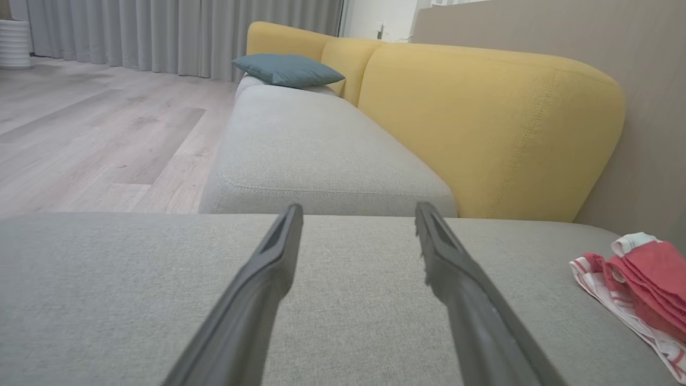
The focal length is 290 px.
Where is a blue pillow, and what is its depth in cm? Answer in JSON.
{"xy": [283, 70], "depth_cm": 151.1}
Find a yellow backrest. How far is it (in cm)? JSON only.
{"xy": [506, 118], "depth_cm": 63.0}
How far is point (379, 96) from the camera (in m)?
1.308
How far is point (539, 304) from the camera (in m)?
0.307
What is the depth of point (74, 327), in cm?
20.0
